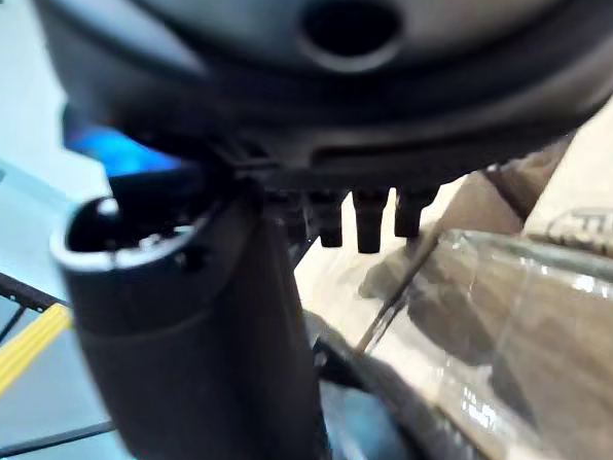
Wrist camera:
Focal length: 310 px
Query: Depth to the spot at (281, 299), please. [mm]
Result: 63 mm.
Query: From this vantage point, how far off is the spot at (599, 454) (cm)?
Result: 7.3 cm.
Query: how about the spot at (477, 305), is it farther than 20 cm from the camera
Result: No.
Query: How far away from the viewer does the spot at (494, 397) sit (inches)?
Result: 3.8 in.
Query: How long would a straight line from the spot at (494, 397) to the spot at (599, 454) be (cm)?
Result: 2.8 cm.
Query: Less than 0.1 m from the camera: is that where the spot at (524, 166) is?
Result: No.
